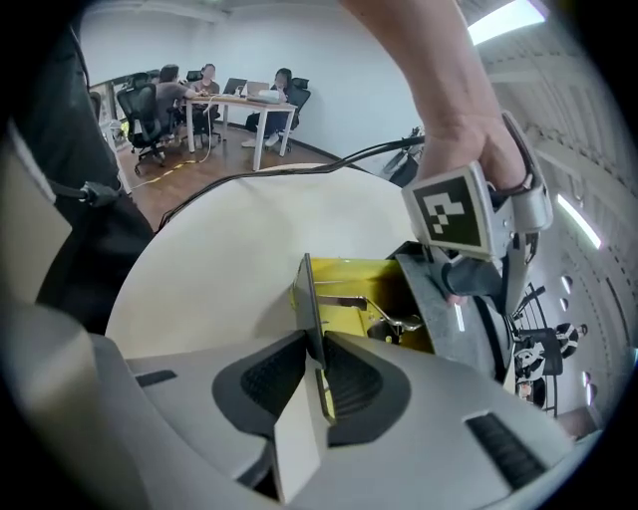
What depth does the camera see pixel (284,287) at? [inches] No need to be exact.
That's 6 in.

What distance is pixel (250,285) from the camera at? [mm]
Somewhere near 150 mm.

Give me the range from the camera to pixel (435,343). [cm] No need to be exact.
That's 9 cm.

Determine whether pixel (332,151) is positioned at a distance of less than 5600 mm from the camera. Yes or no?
Yes.

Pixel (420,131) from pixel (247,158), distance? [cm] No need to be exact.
About 268 cm, straight-line.

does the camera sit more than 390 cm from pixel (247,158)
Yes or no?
No.

